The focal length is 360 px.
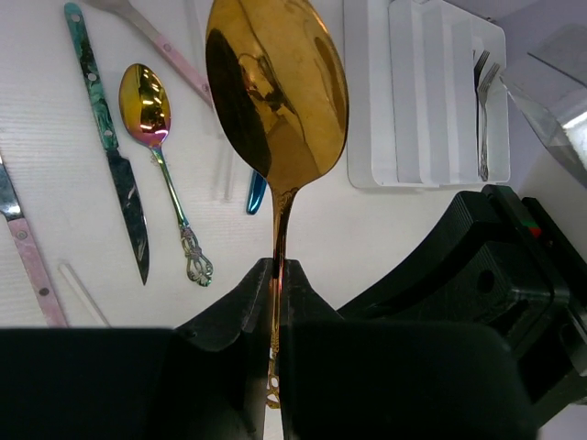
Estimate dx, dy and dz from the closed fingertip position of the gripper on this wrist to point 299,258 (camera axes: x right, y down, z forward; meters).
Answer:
(0.016, 0.020, 0.264)

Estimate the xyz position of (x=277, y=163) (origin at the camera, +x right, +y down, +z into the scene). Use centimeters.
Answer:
(-0.4, -2.2, 12.7)

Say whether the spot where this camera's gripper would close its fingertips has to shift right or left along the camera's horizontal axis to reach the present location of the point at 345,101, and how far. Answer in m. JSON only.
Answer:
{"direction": "right", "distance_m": 0.024}

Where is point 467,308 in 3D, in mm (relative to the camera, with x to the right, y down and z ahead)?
(58, 27, 117)

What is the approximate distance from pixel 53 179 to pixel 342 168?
12.03 inches

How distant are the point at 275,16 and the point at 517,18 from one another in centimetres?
75.7

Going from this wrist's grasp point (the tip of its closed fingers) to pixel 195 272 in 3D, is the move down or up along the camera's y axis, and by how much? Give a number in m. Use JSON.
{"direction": "down", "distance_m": 0.028}

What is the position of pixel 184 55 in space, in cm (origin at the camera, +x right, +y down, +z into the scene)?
(-9.9, -16.0, 33.4)

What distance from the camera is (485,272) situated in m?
0.114

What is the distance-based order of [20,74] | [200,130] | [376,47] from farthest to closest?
[376,47]
[200,130]
[20,74]

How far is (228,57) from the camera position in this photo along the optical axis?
113mm

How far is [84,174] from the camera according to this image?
290 mm

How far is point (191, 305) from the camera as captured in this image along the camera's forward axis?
0.342 m

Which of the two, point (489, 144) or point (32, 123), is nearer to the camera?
point (32, 123)

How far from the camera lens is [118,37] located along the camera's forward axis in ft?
0.989

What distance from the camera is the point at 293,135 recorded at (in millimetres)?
122

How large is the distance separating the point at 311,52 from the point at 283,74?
0.035 feet

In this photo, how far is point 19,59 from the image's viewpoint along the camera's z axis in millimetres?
264

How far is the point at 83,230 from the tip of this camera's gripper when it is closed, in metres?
0.215

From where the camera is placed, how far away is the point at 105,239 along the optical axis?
0.299 meters

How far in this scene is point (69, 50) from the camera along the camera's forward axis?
0.923 ft

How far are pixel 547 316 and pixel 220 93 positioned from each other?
0.401ft

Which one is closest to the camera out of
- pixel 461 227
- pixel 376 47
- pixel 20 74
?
pixel 461 227

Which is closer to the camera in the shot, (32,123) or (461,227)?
(461,227)

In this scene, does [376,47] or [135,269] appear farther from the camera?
[376,47]

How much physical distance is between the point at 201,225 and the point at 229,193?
43 millimetres

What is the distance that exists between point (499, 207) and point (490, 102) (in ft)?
1.980
